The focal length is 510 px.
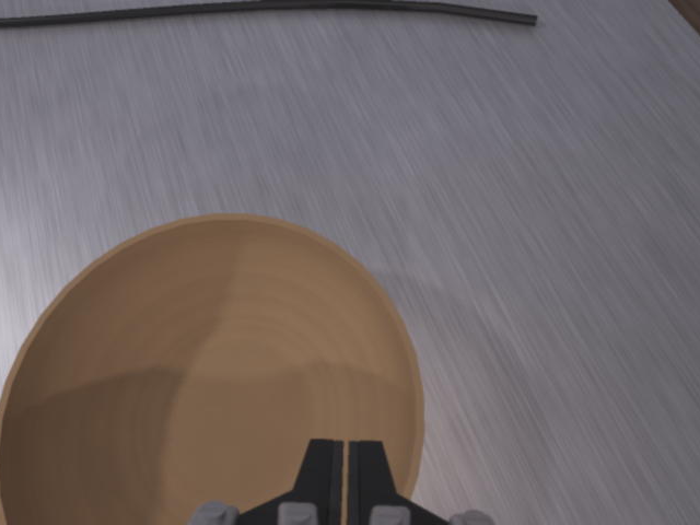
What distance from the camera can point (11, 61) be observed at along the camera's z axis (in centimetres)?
30.9

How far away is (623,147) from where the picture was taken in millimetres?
263

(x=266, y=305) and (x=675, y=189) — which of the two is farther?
(x=675, y=189)

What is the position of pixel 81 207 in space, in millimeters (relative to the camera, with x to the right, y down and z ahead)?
(-142, -29, 267)

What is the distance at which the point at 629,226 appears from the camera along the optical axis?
24.6 centimetres

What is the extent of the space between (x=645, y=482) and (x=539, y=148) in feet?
0.528

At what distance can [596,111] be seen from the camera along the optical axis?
0.272 m

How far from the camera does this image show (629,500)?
0.664 feet

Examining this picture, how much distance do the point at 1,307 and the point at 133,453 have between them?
105mm

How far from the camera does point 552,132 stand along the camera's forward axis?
0.881ft

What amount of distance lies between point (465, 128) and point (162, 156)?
0.165 m

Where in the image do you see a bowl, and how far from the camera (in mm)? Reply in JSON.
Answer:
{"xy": [201, 377], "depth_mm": 226}

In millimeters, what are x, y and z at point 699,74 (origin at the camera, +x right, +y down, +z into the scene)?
(189, -102, 277)

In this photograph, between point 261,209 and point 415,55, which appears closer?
point 261,209

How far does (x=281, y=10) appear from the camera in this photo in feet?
1.026

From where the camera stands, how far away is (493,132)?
27.1 cm
